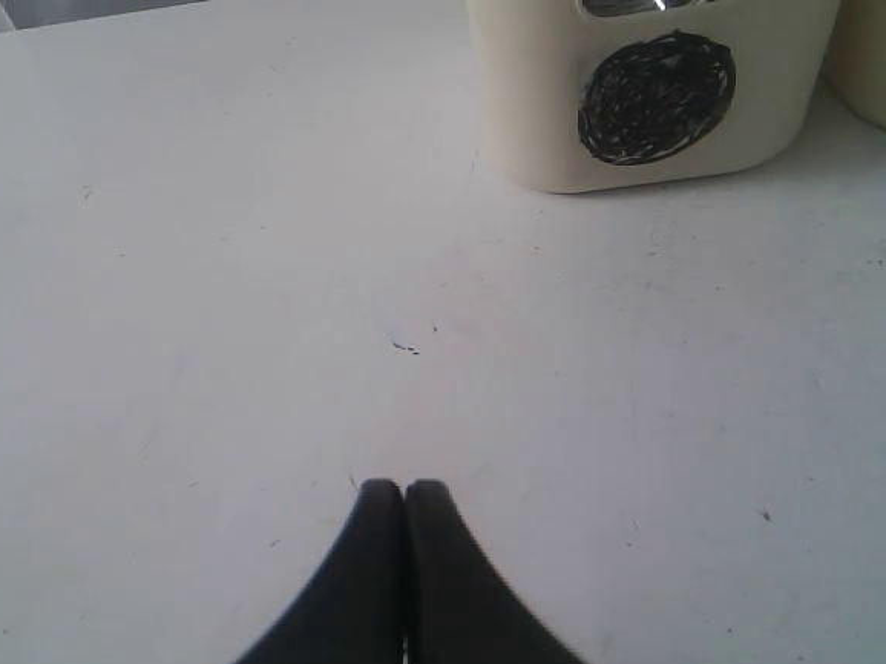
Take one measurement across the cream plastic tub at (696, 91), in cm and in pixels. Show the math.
Physical size: about 14.5 cm
Edges: (485, 95), (810, 95)
Size in the image = 810 - 485 = 325 px
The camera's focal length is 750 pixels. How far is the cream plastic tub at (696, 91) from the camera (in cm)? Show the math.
Depth = focal length * physical size / size in the image = 750 * 14.5 / 325 = 33.5 cm
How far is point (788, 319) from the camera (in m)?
0.300
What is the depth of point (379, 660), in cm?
7.1
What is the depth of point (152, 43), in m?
0.606
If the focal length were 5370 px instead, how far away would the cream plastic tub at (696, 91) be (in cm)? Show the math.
Depth = focal length * physical size / size in the image = 5370 * 14.5 / 325 = 239.6 cm
